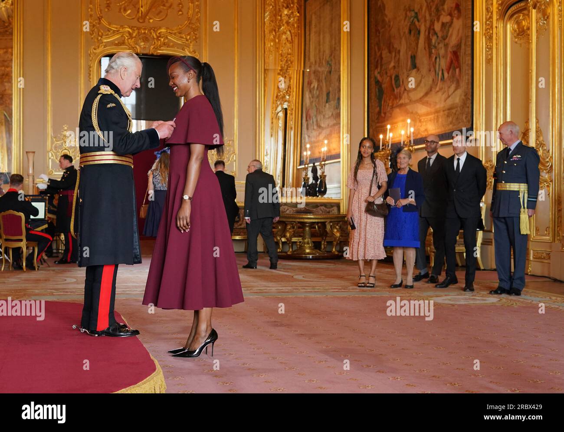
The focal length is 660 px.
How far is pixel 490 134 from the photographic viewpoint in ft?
30.7

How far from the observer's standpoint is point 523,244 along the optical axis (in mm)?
6570

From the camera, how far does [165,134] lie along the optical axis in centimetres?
352

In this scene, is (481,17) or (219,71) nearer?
(481,17)

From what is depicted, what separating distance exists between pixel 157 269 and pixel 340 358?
1.10 m

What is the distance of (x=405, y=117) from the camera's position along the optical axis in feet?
36.7

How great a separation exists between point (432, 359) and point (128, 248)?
71.4 inches

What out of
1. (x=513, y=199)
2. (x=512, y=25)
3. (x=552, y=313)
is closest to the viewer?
(x=552, y=313)

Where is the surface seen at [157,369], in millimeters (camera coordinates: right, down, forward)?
(-535, 661, 2828)

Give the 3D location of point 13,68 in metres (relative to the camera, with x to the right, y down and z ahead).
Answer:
(-5.00, -2.74, 12.26)

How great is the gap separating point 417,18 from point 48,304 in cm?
805

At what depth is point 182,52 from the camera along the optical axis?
13000mm

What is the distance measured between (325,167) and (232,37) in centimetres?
320

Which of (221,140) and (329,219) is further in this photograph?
(329,219)

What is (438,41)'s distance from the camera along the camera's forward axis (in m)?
10.3

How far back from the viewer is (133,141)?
3.64 m

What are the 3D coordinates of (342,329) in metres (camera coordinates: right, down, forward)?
(0.41, 0.78, 4.49)

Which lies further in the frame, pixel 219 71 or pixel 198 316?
pixel 219 71

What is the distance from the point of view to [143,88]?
541 inches

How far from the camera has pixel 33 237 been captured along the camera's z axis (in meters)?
8.84

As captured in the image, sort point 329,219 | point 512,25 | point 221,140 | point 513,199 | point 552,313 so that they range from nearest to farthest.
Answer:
1. point 221,140
2. point 552,313
3. point 513,199
4. point 512,25
5. point 329,219

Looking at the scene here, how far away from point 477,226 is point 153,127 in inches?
232

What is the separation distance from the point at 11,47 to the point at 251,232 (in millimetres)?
6303
